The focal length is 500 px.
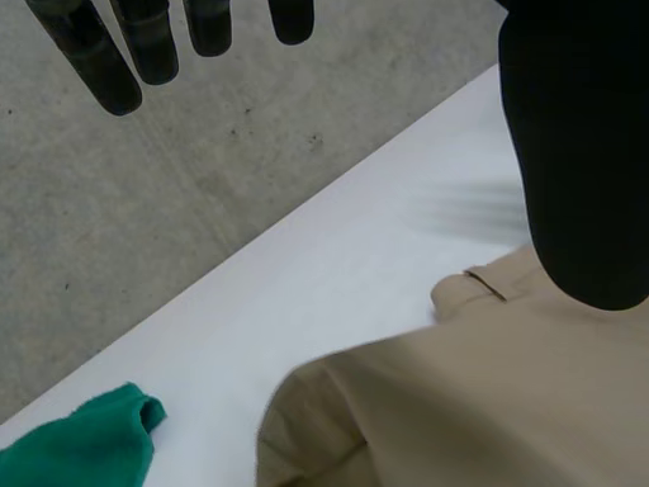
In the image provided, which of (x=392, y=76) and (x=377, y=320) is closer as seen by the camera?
(x=377, y=320)

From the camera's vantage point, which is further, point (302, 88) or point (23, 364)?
point (302, 88)

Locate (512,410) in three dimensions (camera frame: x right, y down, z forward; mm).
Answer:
(95, 85, 258)

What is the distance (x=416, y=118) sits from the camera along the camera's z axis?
2.921ft

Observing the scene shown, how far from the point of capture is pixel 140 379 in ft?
1.730

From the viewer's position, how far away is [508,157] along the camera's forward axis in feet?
1.854

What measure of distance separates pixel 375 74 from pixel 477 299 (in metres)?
0.590

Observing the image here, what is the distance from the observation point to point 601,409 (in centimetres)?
24.9

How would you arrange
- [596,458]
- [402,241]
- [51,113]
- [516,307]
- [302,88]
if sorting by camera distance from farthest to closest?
[302,88] > [51,113] > [402,241] > [516,307] > [596,458]

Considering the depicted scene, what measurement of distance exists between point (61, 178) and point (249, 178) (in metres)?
0.257

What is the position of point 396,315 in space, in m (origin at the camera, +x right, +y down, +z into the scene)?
(0.059, 0.059, 0.416)

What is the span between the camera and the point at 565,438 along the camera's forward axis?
0.239 m

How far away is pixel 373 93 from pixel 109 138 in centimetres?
43.2

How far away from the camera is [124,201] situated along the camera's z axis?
2.178ft

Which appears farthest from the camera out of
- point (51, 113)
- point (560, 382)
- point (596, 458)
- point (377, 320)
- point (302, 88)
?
point (302, 88)

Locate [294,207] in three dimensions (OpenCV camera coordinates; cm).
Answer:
(-4.8, -5.8, 79.2)

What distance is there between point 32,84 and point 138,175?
0.168 metres

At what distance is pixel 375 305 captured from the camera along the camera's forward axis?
1.449ft

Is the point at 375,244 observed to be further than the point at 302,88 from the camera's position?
No

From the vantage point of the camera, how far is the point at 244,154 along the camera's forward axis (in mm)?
739

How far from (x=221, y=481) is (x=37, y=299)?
0.419m

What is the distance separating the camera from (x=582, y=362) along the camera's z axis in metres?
0.278

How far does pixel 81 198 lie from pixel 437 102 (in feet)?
2.055
